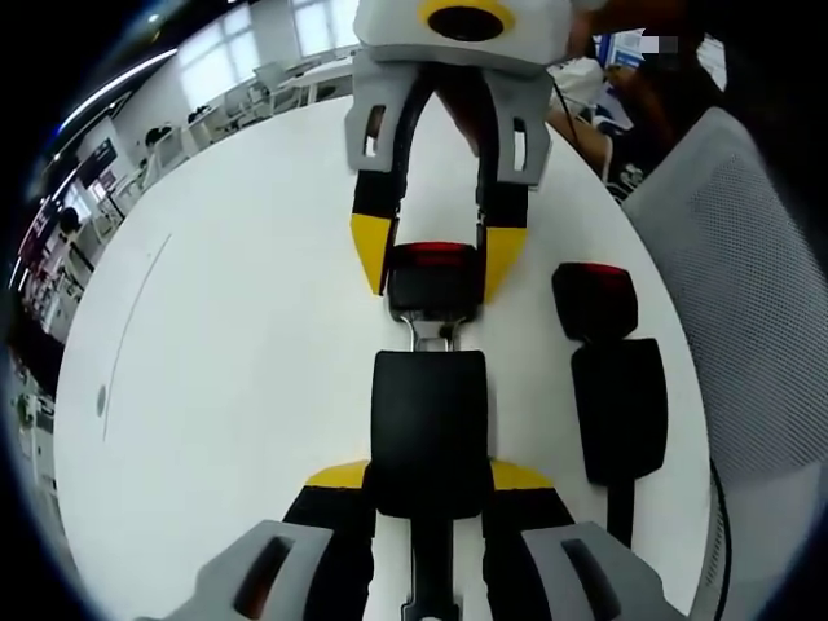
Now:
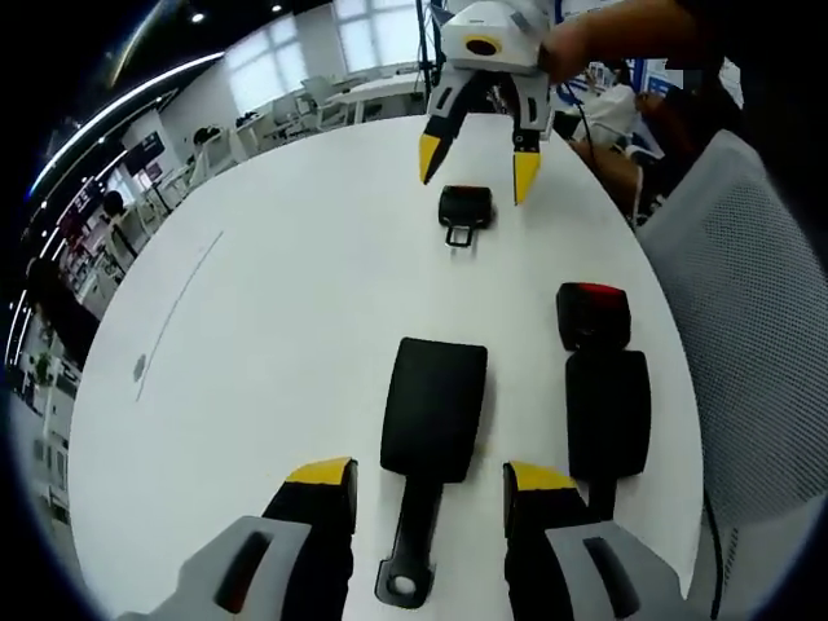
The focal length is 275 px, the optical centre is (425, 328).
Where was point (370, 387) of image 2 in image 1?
[351, 407]
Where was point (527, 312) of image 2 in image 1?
[521, 300]
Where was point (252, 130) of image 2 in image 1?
[204, 124]
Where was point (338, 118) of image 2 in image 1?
[291, 103]
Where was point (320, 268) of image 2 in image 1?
[276, 266]
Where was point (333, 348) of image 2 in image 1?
[301, 363]
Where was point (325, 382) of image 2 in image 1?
[297, 405]
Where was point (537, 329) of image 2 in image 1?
[535, 319]
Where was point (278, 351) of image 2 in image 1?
[240, 371]
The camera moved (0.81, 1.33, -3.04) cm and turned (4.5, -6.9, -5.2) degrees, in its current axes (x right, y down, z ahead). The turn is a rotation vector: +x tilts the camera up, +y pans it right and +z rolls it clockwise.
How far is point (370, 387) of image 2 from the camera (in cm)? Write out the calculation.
Same point in image 1: (351, 407)
Lens distortion: small
Without the rotation = (351, 407) rotated by (-4.5, 6.9, 5.2) degrees = (376, 423)
Shift in y = 423 - 387 = 36 px
Pixels from centre = 423 - 328 = 95 px
Depth = (focal length · move down - pixels from centre · move ahead) / shift = (275 · 1.33 - 95 · (-3.04)) / 36 = (365.75 - (-288.8)) / 36 = 654.55 / 36 = 18.2 cm
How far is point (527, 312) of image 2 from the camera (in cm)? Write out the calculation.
Same point in image 1: (521, 300)
Lens distortion: small
Without the rotation = (521, 300) rotated by (-4.5, 6.9, 5.2) degrees = (561, 332)
Shift in x = 561 - 527 = 34 px
Pixels from centre = 561 - 425 = 136 px
Depth = (focal length · move right - pixels from centre · move ahead) / shift = (275 · 0.81 - 136 · (-3.04)) / 34 = (222.75 - (-413.44)) / 34 = 636.19 / 34 = 18.7 cm
